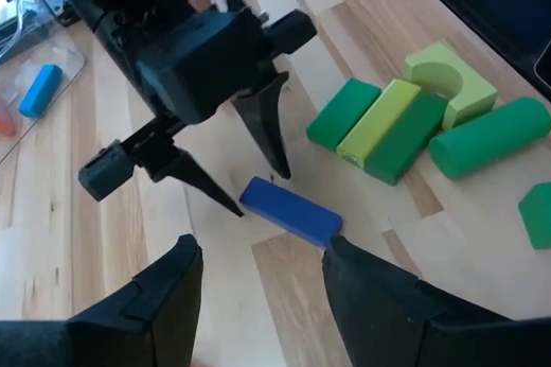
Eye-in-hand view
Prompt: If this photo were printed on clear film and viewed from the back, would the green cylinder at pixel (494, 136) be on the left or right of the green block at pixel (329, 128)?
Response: Left.

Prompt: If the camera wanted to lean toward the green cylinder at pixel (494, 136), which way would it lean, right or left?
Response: Right.

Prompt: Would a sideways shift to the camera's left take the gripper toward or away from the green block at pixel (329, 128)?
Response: Away from.

